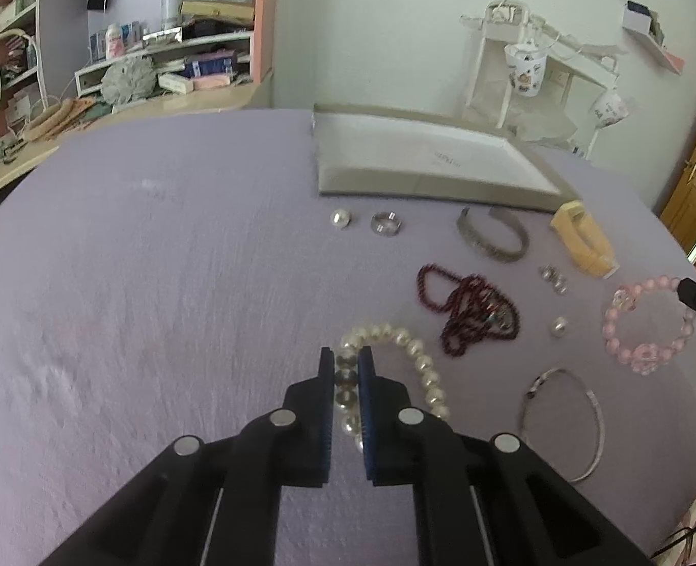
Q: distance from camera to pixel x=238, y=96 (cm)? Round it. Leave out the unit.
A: 47
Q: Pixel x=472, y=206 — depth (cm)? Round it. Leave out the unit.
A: 27
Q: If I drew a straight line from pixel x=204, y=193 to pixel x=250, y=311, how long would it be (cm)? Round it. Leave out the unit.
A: 13
